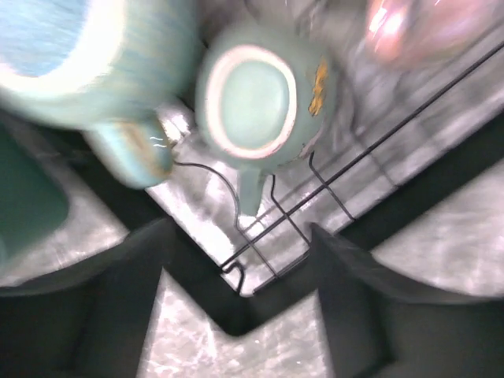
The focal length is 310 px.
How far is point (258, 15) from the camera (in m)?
0.21
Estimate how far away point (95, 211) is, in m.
0.27
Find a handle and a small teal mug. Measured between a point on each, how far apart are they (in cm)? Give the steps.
Handle: at (134, 150), depth ≈ 15.5 cm
Small teal mug: at (266, 84), depth ≈ 13.9 cm
Difference across the image ≈ 7.2 cm
Depth difference = 15.5 - 13.9 = 1.6 cm
Total distance = √(difference across the image² + depth difference²) = √(7.2² + 1.6²) = 7.4 cm
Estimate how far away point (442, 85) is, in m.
0.20
